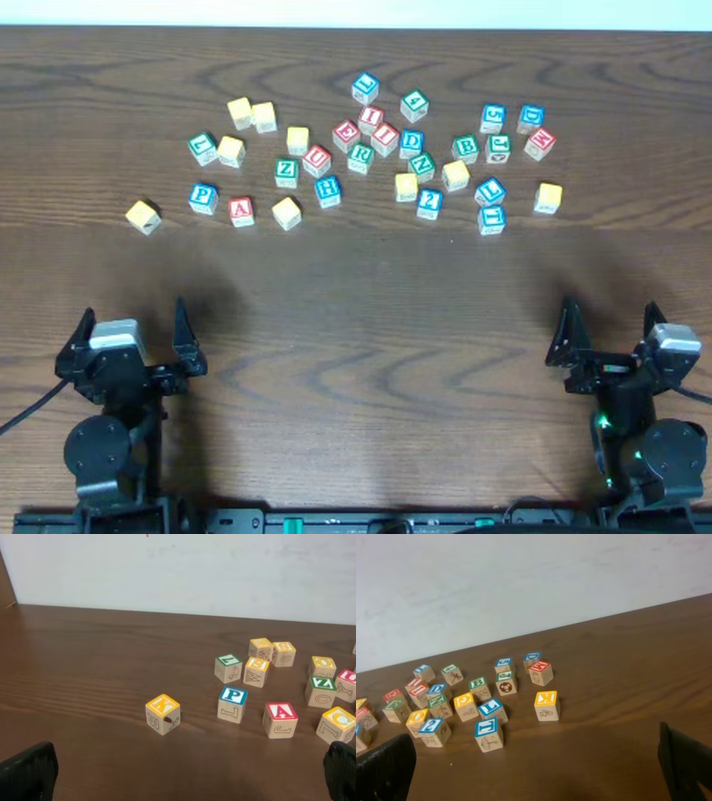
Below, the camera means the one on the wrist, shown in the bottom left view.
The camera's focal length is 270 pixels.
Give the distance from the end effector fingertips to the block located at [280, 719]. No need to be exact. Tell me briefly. Estimated at 9 inches.
